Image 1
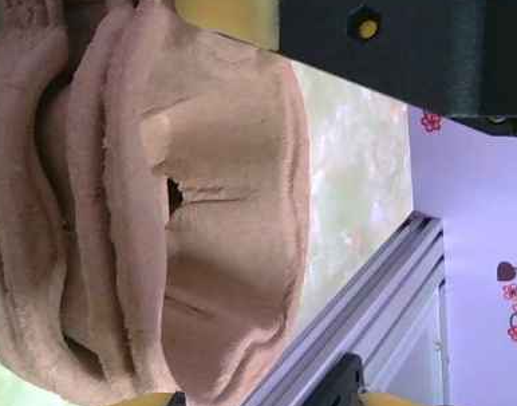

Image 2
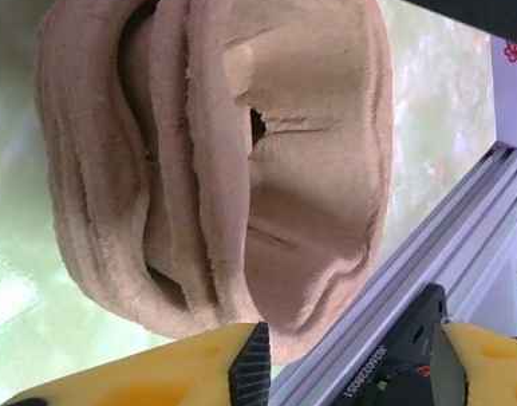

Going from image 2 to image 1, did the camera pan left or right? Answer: right
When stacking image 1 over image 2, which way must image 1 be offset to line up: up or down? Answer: up
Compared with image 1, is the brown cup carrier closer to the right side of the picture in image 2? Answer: yes
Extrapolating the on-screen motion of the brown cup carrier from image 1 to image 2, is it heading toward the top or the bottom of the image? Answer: the top
